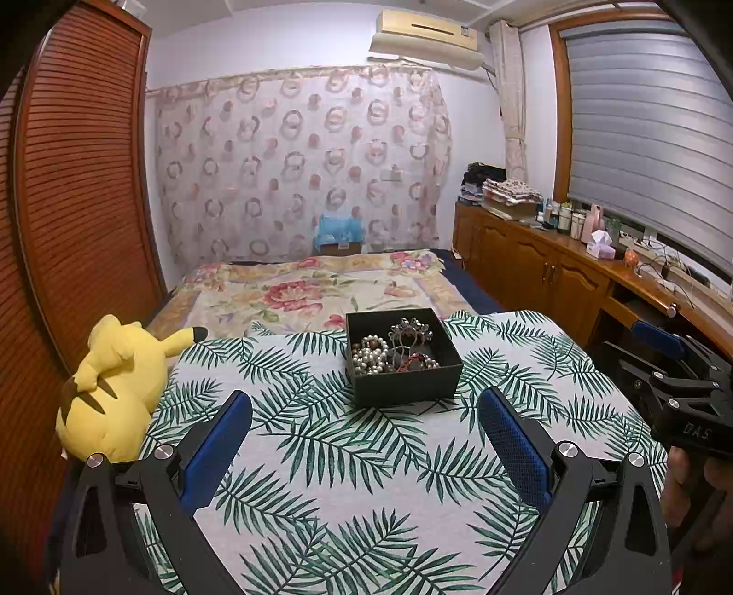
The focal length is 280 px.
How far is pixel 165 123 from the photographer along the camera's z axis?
1437 millimetres

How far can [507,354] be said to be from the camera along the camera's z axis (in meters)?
0.402

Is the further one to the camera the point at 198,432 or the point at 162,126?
the point at 162,126

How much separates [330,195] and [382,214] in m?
0.430

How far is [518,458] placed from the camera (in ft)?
0.235

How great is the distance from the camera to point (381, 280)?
1.315 meters

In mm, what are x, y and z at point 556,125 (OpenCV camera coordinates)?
(1320, -1225, 1377)

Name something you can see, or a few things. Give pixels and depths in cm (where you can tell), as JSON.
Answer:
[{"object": "plush toy", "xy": [113, 390]}, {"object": "palm-leaf cloth", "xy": [321, 482], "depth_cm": 23.2}, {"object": "jewelry", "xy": [370, 359], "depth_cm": 34.0}, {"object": "bed", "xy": [311, 293], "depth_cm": 120.9}]

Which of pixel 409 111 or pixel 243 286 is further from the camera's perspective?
pixel 409 111

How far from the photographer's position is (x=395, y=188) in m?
2.082

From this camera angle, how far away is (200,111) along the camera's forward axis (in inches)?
58.57

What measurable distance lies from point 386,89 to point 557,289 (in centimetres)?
180.6

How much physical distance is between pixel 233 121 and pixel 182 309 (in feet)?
4.866

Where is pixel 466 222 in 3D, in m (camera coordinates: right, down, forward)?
(0.797, -0.604, 2.126)

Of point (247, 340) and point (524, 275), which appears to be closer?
point (247, 340)

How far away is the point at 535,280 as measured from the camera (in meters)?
1.431

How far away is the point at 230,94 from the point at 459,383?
2267mm

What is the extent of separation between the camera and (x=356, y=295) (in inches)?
46.87
